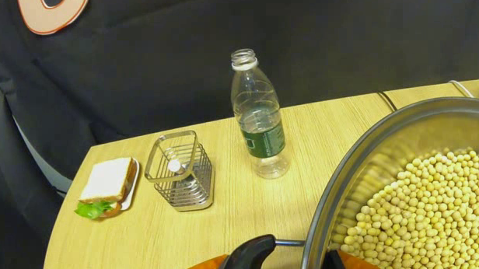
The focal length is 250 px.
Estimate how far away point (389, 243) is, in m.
0.154
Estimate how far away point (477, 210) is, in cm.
15.5
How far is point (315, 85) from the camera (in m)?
0.556
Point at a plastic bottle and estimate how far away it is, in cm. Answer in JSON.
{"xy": [252, 89], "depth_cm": 27.4}
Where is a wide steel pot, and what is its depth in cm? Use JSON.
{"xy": [452, 123], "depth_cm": 18.0}
